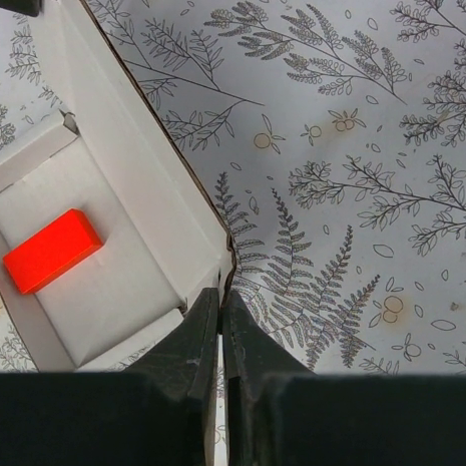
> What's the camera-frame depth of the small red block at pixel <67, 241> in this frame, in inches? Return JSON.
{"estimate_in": 9.4}
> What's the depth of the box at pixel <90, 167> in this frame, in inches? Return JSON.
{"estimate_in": 9.9}
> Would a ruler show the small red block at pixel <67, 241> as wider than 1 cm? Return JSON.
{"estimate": true}
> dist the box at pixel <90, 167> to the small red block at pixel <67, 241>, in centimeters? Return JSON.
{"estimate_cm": 4.6}
